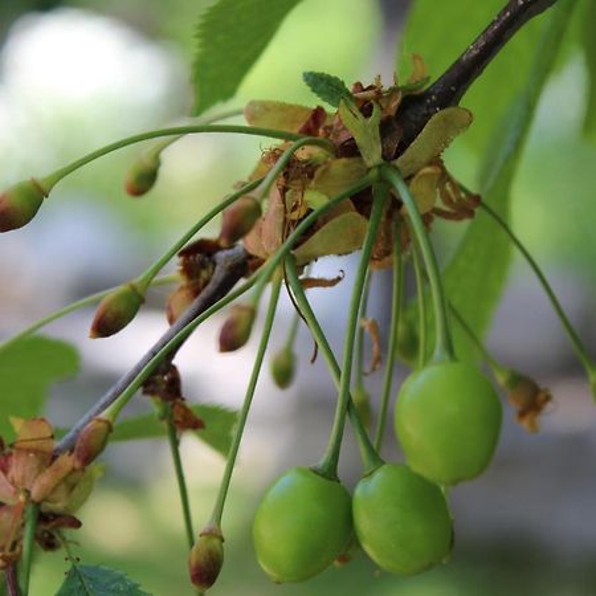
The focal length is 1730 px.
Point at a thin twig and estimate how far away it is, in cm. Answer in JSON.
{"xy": [200, 305], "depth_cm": 24.1}
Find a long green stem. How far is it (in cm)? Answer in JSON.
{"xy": [233, 294], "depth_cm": 23.1}
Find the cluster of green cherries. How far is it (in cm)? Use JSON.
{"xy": [386, 490], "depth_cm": 20.4}
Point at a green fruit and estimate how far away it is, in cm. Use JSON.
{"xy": [448, 421], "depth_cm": 19.6}
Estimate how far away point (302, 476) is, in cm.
20.9
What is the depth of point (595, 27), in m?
0.302
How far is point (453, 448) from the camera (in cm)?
19.5
